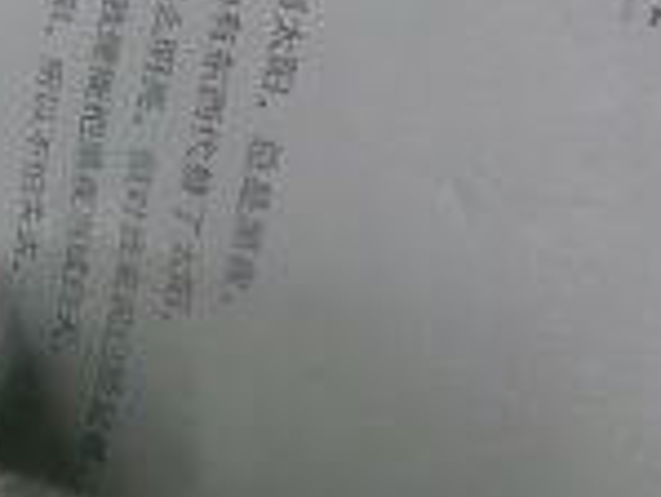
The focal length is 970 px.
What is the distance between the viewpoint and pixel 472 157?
70mm

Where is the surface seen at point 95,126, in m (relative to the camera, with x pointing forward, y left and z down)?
(0.085, 0.021, -0.011)

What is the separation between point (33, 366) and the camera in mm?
87

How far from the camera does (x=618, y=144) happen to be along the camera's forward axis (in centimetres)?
6.6

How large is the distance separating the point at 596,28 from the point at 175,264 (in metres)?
0.037

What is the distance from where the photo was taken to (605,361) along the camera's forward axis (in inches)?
2.59

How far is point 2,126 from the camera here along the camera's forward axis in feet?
0.297

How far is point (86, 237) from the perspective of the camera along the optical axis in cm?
8.5

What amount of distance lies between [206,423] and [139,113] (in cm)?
2.7

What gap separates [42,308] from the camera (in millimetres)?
87

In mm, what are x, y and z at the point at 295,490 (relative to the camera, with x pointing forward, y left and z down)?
(75, 3, 19)

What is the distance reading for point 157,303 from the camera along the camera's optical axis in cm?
8.1

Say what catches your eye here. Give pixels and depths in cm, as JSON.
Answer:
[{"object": "cover", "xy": [361, 51], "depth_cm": 7.5}]

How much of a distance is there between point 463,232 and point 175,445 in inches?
1.19
